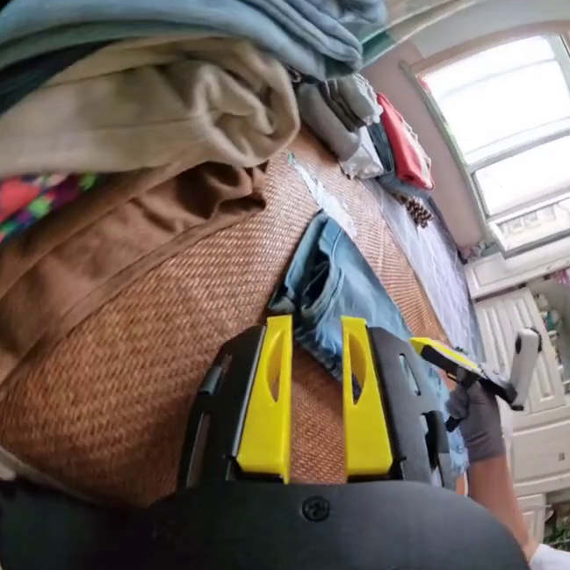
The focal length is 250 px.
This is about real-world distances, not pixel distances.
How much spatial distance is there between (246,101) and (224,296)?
0.163 m

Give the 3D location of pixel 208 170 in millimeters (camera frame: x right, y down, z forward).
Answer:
(-81, -119, 240)

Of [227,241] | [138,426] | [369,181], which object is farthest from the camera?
[369,181]

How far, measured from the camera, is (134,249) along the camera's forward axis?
17.6cm

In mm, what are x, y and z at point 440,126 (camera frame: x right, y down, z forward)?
(1464, -1644, 1883)

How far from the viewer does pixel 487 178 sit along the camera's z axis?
235.0 centimetres

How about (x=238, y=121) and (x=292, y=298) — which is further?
(x=292, y=298)

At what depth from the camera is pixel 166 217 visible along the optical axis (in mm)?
202

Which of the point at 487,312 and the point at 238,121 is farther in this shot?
the point at 487,312

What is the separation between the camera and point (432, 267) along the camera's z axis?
4.401 ft

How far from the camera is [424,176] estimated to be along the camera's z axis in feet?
2.966

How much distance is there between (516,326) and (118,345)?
285.9 cm

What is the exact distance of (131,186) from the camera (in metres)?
0.152

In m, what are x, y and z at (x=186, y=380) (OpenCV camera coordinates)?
(-0.080, 0.073, 0.178)

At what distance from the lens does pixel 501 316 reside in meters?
1.910

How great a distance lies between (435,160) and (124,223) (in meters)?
2.914

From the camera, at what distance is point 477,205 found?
2346 millimetres

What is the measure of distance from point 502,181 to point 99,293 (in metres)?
3.863

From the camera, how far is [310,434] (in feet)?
0.807

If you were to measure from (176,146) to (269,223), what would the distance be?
0.677 feet

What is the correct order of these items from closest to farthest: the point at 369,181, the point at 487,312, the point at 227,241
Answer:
the point at 227,241 → the point at 369,181 → the point at 487,312

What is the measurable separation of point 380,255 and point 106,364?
0.634 meters

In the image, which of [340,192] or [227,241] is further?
[340,192]
